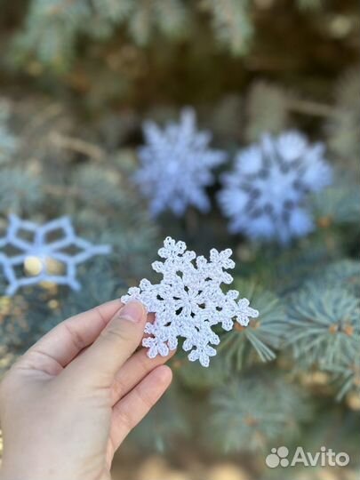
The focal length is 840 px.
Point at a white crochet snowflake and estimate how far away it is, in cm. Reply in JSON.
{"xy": [189, 302], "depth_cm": 52.3}
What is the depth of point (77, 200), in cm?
72.3
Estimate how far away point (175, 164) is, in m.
0.743
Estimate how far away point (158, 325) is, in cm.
52.0
